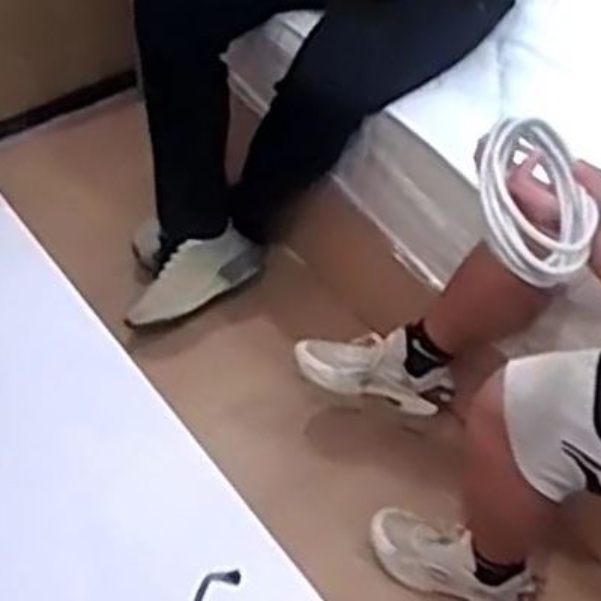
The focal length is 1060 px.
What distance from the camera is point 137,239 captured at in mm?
2062

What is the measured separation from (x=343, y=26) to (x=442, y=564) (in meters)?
0.913

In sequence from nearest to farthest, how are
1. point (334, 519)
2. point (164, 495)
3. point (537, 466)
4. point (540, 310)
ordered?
point (164, 495) → point (537, 466) → point (540, 310) → point (334, 519)

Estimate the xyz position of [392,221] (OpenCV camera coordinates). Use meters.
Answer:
(0.164, -0.140, 1.892)

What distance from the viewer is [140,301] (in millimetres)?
2023

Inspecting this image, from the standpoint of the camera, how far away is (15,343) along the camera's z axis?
0.850m

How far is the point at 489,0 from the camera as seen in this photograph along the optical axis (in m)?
1.959

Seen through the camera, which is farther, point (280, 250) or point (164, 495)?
point (280, 250)

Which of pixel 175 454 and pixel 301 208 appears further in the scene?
pixel 301 208

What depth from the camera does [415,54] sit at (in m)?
1.947

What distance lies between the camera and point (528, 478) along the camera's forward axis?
1.357 metres

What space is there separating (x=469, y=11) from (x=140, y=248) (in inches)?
29.77

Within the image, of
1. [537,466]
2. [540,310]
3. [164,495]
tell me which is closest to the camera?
[164,495]

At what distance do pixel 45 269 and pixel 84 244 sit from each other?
124.1 centimetres

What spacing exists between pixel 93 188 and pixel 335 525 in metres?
0.853

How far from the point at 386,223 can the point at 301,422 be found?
15.64 inches

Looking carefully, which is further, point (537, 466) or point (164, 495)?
point (537, 466)

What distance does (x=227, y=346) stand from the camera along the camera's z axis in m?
2.013

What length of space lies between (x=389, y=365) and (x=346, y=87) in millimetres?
512

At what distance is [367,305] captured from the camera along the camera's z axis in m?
1.981

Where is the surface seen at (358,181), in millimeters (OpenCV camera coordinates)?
(102, -211, 1885)

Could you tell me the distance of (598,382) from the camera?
4.376 ft

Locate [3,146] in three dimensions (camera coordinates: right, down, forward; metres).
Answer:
(-0.628, -0.325, 2.261)
